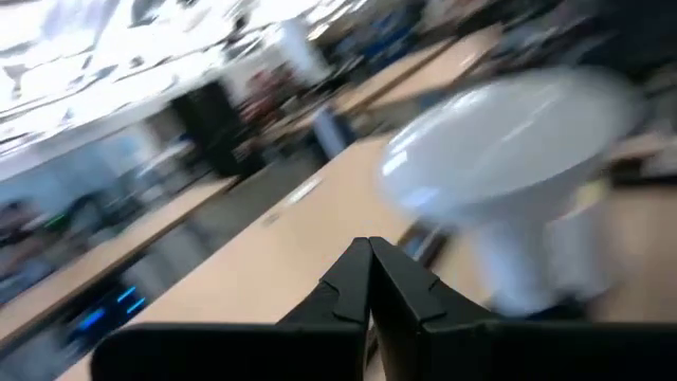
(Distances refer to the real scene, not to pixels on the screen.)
d(the point at (282, 166), the point at (65, 35)) - 2.69 meters
direct distance the point at (291, 80)–the point at (656, 206) - 4.17 meters
the point at (291, 80) camera range - 4.25 meters
distance between the point at (376, 187) and the point at (60, 362) - 2.59 meters
farther item, the point at (656, 206) vs the point at (282, 166) - the point at (282, 166)
camera distance the point at (52, 355) minus the point at (376, 187) - 1.21 meters
closer one (the point at (60, 362), the point at (65, 35)) - the point at (60, 362)
